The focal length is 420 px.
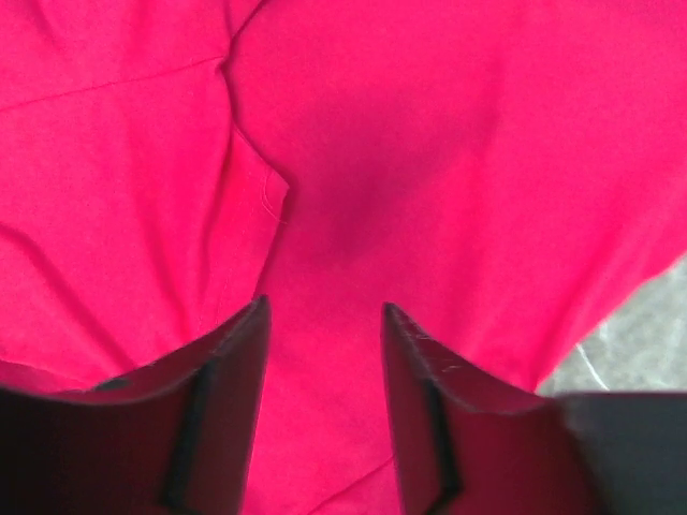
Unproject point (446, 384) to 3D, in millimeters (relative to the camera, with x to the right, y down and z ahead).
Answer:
(19, 23, 77)

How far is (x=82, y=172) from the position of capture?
186 millimetres

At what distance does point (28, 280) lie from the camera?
0.191m

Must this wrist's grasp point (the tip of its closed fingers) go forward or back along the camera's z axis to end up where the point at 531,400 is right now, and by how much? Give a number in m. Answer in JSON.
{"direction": "back", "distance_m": 0.075}

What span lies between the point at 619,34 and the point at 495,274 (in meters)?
0.145

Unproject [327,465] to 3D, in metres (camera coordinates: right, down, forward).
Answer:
(-0.008, 0.122, 0.249)

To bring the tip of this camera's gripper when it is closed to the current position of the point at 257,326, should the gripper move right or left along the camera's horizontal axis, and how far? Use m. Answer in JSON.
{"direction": "left", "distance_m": 0.019}

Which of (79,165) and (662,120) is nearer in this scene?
(79,165)

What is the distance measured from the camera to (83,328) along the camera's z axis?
20.1 cm

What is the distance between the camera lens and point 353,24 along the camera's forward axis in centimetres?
19.8

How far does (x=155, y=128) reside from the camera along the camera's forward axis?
18.8 cm

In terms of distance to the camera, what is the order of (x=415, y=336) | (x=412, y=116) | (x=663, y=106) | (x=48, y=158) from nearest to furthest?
(x=415, y=336) < (x=48, y=158) < (x=412, y=116) < (x=663, y=106)

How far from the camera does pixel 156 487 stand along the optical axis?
64 mm

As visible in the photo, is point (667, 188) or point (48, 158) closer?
point (48, 158)

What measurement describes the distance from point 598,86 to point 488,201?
0.087m

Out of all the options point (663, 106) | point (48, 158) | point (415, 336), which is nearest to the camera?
point (415, 336)

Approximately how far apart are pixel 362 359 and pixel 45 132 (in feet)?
0.620

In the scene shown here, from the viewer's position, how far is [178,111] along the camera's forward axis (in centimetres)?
18.9

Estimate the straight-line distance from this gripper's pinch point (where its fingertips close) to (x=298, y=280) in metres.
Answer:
0.075

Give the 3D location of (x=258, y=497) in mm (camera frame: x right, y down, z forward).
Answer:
(-49, 139, 244)

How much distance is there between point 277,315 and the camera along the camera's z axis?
0.224m

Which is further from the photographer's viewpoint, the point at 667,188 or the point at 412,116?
the point at 667,188

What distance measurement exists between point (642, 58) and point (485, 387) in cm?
24.9

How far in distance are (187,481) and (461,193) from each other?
0.646ft

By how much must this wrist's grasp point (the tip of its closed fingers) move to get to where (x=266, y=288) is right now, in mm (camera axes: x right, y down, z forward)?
(-33, -3, 70)

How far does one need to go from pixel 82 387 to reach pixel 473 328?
0.701ft

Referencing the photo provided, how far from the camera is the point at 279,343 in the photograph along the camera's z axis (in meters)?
0.227
